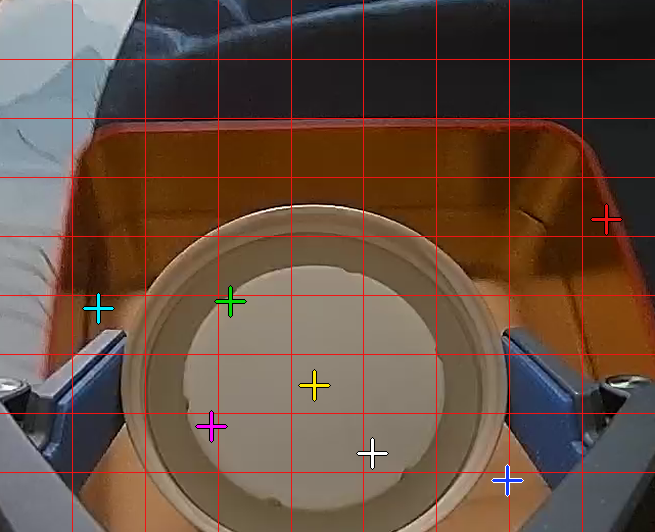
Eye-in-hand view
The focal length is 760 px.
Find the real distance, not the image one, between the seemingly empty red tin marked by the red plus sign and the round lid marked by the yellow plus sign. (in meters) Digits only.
0.151
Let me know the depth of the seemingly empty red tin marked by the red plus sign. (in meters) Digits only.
0.251
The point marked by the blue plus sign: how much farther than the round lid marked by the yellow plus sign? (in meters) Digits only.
0.122
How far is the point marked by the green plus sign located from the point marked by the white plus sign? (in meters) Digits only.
0.039
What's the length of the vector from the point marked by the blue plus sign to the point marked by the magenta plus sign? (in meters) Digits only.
0.158
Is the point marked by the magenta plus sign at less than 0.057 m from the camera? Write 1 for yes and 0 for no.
0
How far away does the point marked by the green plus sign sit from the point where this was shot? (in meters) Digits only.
0.147
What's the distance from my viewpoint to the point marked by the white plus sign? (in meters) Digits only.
0.140
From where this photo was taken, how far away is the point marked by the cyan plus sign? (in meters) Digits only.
0.275
